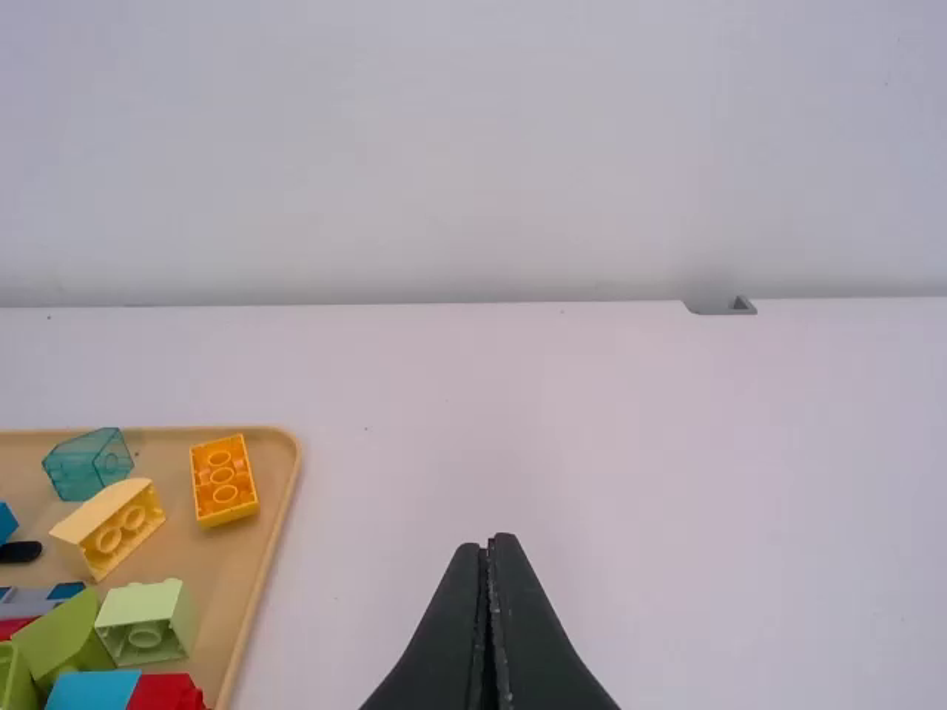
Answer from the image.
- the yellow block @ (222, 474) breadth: 3.3 centimetres.
